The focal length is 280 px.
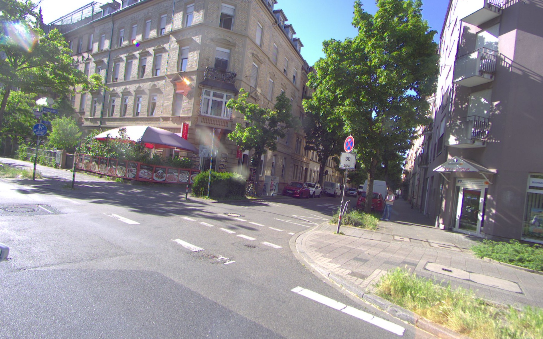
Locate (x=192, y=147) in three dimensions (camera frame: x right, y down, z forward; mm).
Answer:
(-5824, -1513, 20761)

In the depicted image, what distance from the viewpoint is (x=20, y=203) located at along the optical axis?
23.8 ft

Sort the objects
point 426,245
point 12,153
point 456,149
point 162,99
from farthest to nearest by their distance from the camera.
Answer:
point 12,153 > point 162,99 > point 456,149 > point 426,245

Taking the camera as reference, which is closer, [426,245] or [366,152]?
[426,245]

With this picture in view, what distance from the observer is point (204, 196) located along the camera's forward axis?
14151 mm

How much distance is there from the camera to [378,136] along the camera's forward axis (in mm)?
12365

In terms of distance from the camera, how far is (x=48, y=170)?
66.0 ft

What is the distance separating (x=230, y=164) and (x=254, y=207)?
10.0 m

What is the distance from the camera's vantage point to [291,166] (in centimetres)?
3618

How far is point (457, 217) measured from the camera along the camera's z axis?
53.3 feet

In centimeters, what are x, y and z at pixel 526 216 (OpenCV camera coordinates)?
(1041, 187, 1138)

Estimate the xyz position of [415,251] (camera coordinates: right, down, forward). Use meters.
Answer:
(3.85, 2.11, 7.47)

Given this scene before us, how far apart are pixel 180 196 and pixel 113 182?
5.35 m

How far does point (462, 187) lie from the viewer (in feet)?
43.4

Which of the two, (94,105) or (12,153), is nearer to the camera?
(12,153)

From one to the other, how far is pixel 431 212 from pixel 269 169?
16285 mm

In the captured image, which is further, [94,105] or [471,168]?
[94,105]

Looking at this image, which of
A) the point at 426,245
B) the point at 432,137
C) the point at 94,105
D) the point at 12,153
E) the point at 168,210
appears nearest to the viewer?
the point at 426,245

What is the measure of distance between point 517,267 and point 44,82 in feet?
79.2

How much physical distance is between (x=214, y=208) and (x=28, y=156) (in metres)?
24.5

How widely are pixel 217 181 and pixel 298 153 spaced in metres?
25.2

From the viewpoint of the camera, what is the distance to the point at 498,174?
1160cm

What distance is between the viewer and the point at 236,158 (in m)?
23.6
